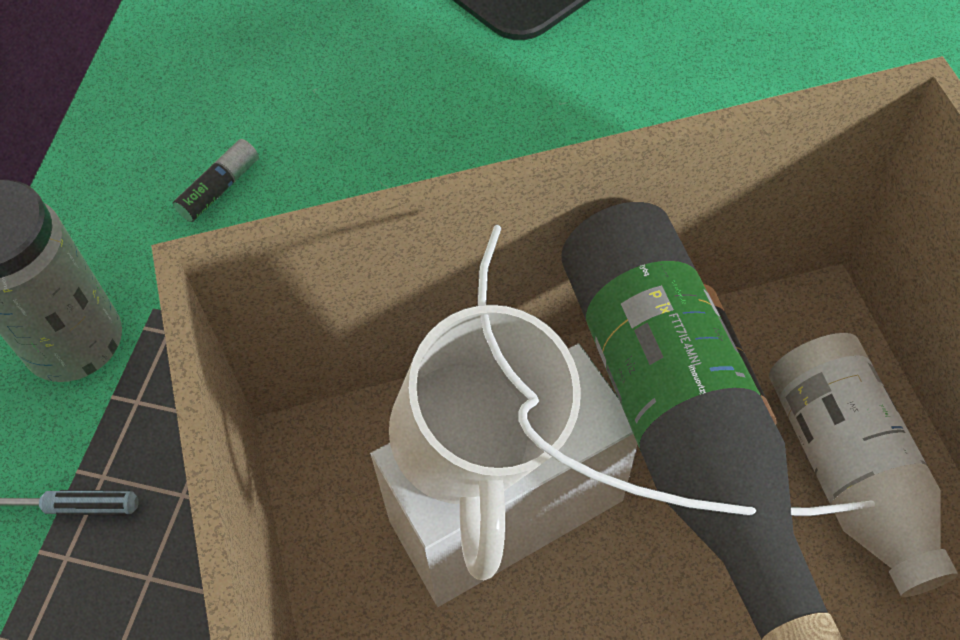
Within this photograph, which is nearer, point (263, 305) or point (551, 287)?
point (263, 305)

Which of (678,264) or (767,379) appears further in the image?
(767,379)

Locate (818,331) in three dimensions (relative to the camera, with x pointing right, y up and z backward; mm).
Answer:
(207, -7, -643)

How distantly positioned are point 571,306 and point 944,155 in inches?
8.42

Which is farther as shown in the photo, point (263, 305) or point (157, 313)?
point (157, 313)

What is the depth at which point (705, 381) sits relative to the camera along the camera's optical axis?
0.46m

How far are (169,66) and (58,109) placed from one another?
503mm

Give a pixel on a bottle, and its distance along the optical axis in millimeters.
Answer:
(694,409), 455 millimeters

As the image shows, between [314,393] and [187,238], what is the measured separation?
161mm

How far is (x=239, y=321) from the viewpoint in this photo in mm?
535

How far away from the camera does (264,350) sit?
1.852 ft

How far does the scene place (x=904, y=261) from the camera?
0.59 m

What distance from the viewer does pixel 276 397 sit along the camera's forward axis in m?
0.61

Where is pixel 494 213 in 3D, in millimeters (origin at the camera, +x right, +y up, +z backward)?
(7, 52, -518)

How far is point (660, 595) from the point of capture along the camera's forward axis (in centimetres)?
56.3

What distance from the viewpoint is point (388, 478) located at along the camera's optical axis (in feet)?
1.63

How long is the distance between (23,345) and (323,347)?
0.17 metres

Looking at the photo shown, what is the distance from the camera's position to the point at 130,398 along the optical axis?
2.080 feet
